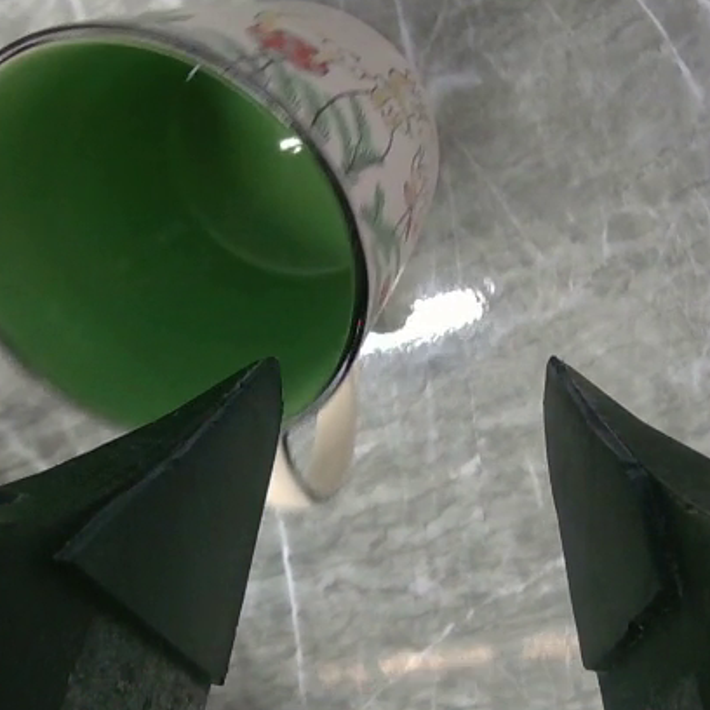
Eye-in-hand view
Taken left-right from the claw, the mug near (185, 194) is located 85 mm to the left.
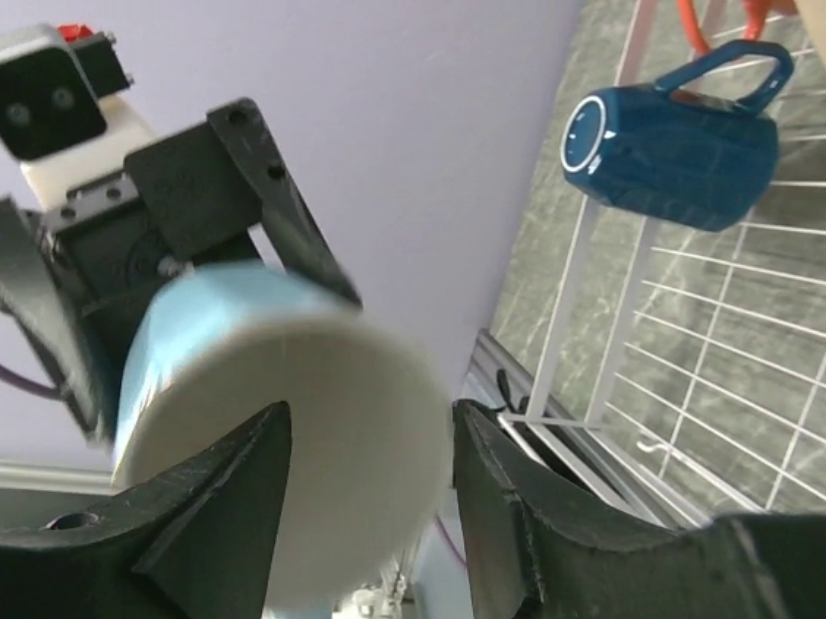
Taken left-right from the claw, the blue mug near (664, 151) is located 166 mm to the right.
